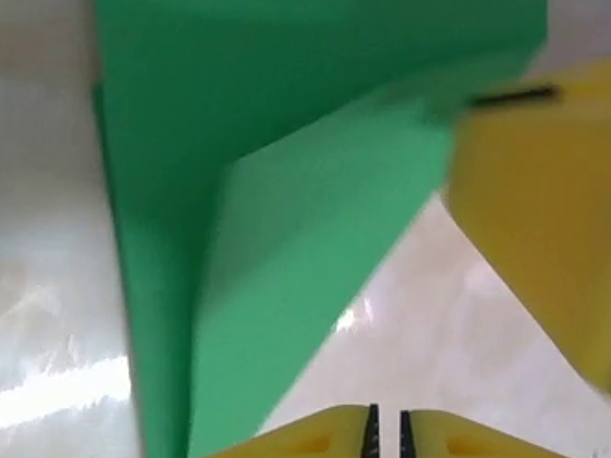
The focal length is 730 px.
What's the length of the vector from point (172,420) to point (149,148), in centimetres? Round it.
5 cm.
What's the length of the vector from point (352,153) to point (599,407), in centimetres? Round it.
13 cm.
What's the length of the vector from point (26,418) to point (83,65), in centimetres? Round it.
6 cm.
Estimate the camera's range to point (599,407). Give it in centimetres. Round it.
22 cm.
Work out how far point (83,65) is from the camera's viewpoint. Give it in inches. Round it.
5 in.
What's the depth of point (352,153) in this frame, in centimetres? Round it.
15 cm.
